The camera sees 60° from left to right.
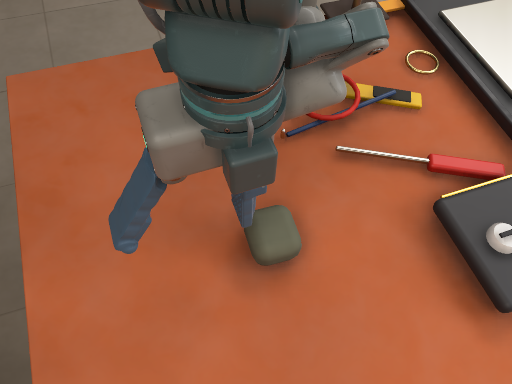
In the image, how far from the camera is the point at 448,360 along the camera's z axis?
41.7 cm

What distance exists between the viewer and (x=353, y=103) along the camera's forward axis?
0.563m

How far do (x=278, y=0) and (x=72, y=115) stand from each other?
445mm

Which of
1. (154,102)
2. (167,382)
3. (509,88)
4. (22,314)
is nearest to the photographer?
(154,102)

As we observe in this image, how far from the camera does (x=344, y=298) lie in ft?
1.459

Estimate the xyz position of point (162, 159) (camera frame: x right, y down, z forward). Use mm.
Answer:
(-58, -20, 275)

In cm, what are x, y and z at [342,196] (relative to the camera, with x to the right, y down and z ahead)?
(9.9, 0.5, 50.9)

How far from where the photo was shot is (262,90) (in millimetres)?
252

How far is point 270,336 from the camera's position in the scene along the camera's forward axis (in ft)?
1.383

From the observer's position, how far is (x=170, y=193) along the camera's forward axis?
0.501 meters

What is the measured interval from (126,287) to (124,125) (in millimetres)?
210

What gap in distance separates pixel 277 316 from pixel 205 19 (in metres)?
0.299

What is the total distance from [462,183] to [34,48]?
1.635 metres

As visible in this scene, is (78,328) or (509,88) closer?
(78,328)

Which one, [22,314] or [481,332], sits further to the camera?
[22,314]

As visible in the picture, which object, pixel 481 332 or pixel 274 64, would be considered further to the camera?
pixel 481 332

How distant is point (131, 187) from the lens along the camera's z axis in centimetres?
33.9

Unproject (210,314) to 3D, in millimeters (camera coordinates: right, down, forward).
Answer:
(-44, 118, 430)

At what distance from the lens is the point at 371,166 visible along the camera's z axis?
534mm

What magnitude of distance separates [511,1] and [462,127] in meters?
0.286

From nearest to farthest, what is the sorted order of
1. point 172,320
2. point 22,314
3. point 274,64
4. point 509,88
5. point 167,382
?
1. point 274,64
2. point 167,382
3. point 172,320
4. point 509,88
5. point 22,314

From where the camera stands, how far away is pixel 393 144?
554 millimetres

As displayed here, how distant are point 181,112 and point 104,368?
25.9 centimetres
